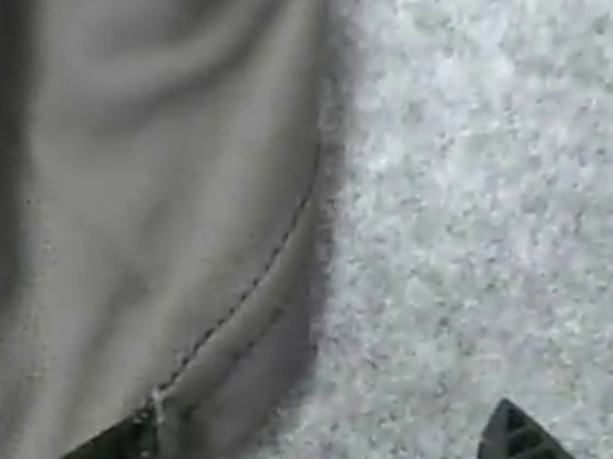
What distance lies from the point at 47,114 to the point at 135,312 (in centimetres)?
3.2

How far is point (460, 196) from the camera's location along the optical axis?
133 mm

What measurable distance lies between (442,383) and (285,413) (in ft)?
0.079

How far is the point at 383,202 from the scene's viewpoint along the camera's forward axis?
5.20 inches

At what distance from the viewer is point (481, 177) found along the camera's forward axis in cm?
13.3

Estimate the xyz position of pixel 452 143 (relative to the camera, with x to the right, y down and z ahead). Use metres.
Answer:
(0.021, -0.013, 0.132)

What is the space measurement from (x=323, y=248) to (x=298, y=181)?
1.2 centimetres

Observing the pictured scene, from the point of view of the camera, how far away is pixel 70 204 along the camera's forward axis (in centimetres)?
12.7

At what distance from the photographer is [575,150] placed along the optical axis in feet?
0.437

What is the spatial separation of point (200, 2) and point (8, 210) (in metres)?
0.041

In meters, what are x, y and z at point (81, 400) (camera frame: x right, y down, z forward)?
(-0.033, 0.025, 0.124)

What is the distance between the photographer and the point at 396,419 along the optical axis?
0.133 metres

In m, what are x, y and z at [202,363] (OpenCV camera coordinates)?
(-0.015, 0.020, 0.126)

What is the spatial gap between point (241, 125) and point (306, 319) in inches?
1.20

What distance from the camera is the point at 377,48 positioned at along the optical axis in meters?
0.132

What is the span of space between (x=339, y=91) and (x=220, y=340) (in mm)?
41

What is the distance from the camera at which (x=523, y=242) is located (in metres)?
0.133

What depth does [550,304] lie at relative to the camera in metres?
0.134
